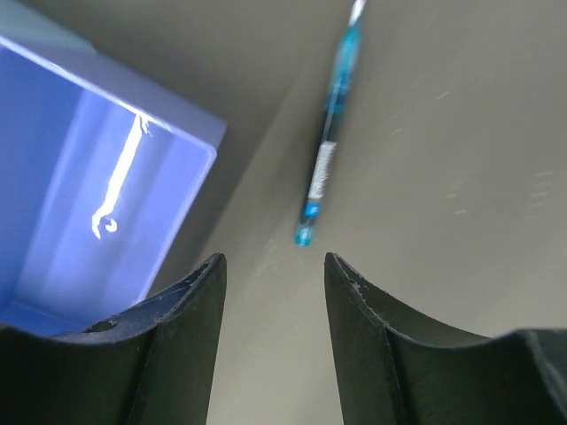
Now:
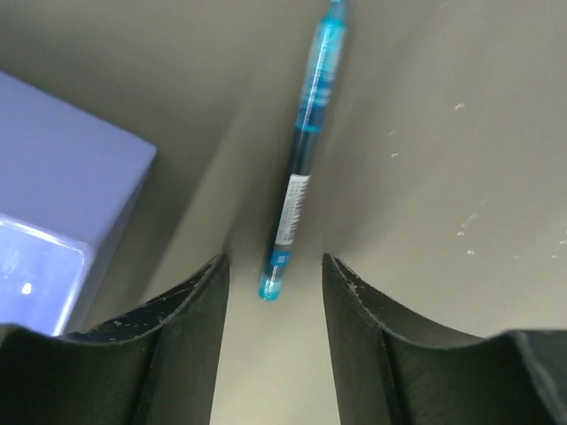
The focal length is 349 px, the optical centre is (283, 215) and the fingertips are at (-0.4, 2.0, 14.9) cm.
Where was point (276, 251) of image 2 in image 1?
[310, 203]
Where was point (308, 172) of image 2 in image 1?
[335, 140]
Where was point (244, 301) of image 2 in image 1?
[283, 248]
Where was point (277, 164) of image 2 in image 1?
[311, 135]
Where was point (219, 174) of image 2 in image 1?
[269, 143]
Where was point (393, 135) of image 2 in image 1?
[396, 116]
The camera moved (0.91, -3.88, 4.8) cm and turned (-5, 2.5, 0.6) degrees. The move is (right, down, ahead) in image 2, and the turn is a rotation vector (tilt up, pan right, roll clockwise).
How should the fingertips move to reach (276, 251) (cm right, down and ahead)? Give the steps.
Match in image 1: (310, 203)
Lens distortion: small
Corrected for the turn = (310, 203) rotated by (5, -2.5, -0.6) degrees = (295, 172)
Disparity in y = 172 - 251 = -79 px
Pixels from centre = 172 - 215 = -43 px
Depth = (focal length * move down - pixels from centre * move ahead) / disparity = (349 * (-3.88) - (-43) * 4.8) / (-79) = (-1354.12 - (-206.4)) / (-79) = -1147.72 / (-79) = 14.5 cm
Right of the camera = (x - centre x) * depth / focal length = (276 - 283) * 14.5 / 349 = -0.3 cm
Down from the camera = (y - centre y) * depth / focal length = (251 - 215) * 14.5 / 349 = 1.5 cm
From the fingertips = (right, down, depth) - fingertips = (-0.3, 1.5, 14.5) - (-0.4, 2.0, 14.9) = (0.1, -0.5, -0.4) cm
Between the fingers? yes
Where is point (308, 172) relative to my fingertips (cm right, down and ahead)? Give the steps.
Match in image 1: (335, 140)
Lens distortion: small
Corrected for the turn = (335, 140) rotated by (5, -2.5, -0.6) degrees = (320, 107)
Disparity in y = 107 - 172 = -65 px
Pixels from centre = 107 - 215 = -108 px
Depth = (focal length * move down - pixels from centre * move ahead) / disparity = (349 * (-3.88) - (-108) * 4.8) / (-65) = (-1354.12 - (-518.4)) / (-65) = -835.72 / (-65) = 12.9 cm
Right of the camera = (x - centre x) * depth / focal length = (308 - 283) * 12.9 / 349 = 0.9 cm
Down from the camera = (y - centre y) * depth / focal length = (172 - 215) * 12.9 / 349 = -1.6 cm
From the fingertips = (right, down, depth) - fingertips = (0.9, -1.6, 12.9) - (-0.4, 2.0, 14.9) = (1.3, -3.6, -2.0) cm
Between the fingers? no
